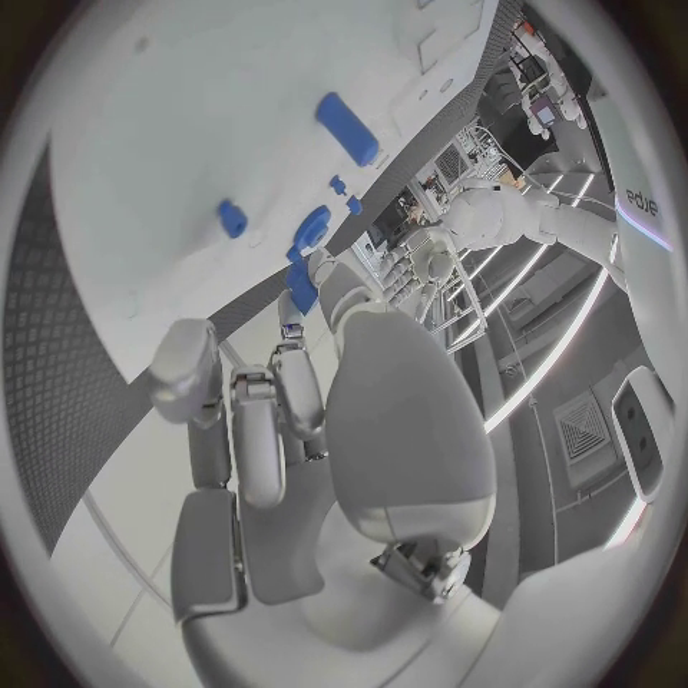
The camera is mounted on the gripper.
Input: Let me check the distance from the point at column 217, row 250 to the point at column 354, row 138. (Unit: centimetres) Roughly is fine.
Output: That's roughly 11 centimetres.
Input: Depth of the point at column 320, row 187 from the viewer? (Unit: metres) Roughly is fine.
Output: 0.19 metres or so.
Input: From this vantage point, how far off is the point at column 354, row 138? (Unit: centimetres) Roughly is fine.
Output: About 8 centimetres from the camera.
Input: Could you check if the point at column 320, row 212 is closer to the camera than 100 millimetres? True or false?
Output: false
